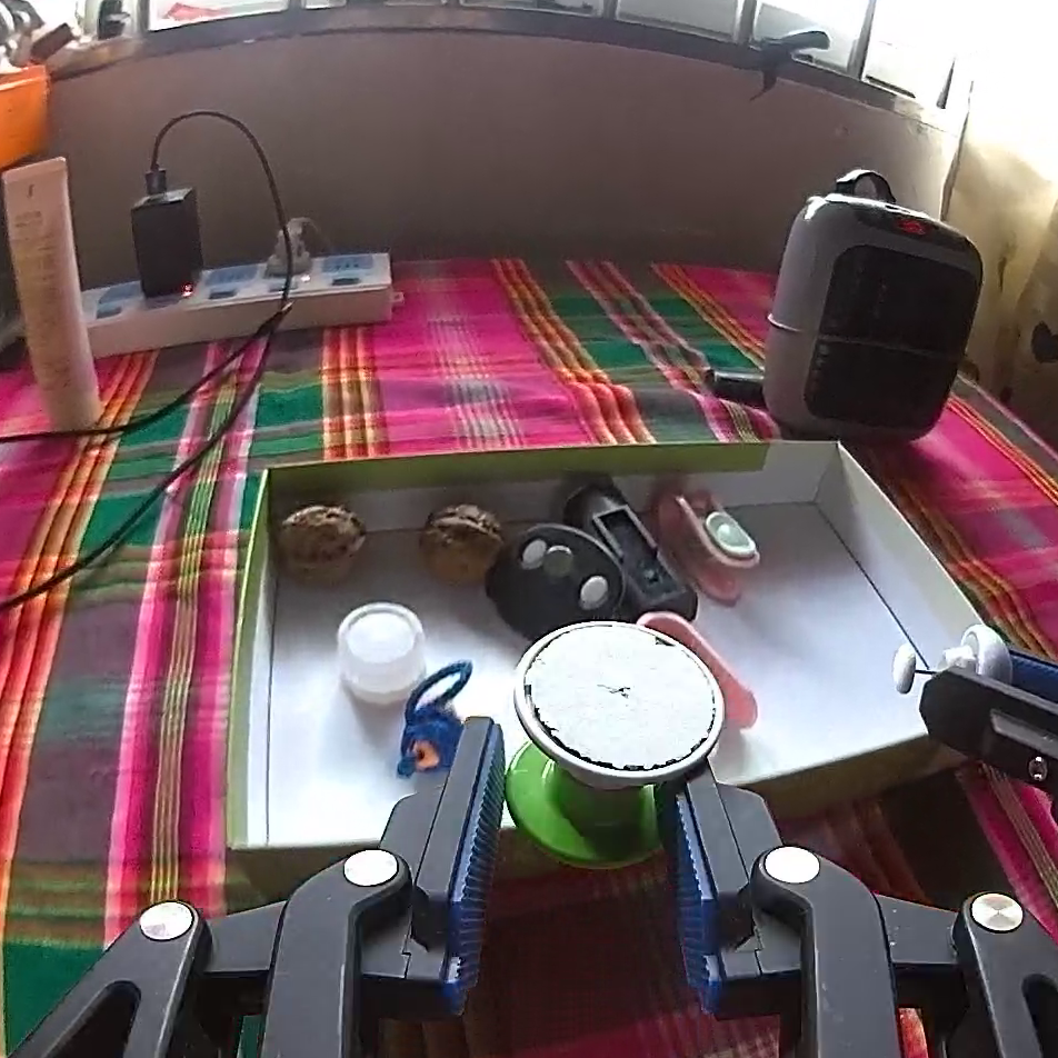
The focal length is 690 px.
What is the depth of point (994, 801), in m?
0.199
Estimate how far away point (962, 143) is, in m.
0.555
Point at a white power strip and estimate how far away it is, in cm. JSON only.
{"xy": [245, 301], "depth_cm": 36.7}
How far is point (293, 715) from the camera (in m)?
0.193
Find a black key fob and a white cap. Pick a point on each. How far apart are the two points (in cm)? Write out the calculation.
Black key fob: at (561, 579), depth ≈ 22.6 cm
White cap: at (380, 651), depth ≈ 19.5 cm
Difference across the image ≈ 5.7 cm
Depth difference = 22.6 − 19.5 = 3.1 cm
Total distance = √(difference across the image² + depth difference²) = √(5.7² + 3.1²) = 6.5 cm
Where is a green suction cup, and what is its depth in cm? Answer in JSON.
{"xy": [578, 812], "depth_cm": 11.3}
